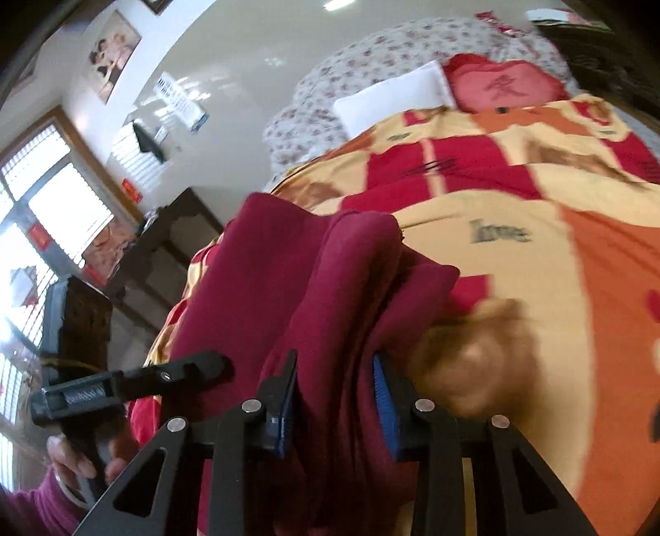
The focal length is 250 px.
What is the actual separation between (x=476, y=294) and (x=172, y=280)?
8.746 feet

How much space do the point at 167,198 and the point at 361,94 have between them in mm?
1836

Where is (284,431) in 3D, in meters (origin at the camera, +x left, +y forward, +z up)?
(0.015, 0.071, -0.044)

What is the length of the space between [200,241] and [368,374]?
7.689 ft

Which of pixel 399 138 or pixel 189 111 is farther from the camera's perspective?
pixel 189 111

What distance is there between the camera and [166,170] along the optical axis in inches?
59.42

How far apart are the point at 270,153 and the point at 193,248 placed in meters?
1.590

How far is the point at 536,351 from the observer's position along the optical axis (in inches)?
5.49

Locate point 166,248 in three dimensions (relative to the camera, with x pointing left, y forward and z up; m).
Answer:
(1.637, 2.126, 0.433)

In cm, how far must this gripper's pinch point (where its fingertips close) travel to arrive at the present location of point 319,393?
3.7

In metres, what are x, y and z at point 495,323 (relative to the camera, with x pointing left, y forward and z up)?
(-0.129, 0.170, -0.025)

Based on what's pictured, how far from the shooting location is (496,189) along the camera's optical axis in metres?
0.214

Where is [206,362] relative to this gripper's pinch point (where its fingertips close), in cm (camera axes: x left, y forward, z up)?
(8.0, 1.3, -0.8)

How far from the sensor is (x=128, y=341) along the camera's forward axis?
1.917 m

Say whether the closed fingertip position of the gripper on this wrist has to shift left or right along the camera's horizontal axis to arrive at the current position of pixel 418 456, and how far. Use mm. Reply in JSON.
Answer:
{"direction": "right", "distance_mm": 26}

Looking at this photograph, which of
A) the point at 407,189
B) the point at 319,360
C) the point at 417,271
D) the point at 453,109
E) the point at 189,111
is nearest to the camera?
the point at 319,360

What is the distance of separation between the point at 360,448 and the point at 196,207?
6.676ft

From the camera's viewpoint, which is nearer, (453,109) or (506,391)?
(506,391)

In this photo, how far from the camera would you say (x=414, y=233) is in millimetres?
251

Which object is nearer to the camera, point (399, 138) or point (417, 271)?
point (417, 271)

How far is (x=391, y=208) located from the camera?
0.926 ft

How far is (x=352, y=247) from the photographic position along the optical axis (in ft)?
0.359

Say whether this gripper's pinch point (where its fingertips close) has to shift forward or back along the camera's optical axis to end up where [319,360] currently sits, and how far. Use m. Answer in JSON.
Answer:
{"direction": "back", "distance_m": 0.033}

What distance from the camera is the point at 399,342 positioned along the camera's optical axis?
113 millimetres

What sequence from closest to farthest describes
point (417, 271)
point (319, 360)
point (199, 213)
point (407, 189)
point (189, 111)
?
point (319, 360), point (417, 271), point (407, 189), point (189, 111), point (199, 213)

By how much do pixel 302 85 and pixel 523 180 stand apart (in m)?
0.976

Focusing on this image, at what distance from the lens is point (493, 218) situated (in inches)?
7.93
